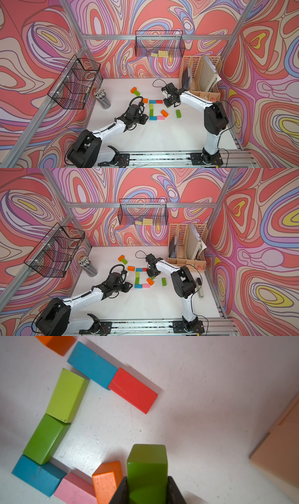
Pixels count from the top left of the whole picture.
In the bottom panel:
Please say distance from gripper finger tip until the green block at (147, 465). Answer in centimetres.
2.3 centimetres
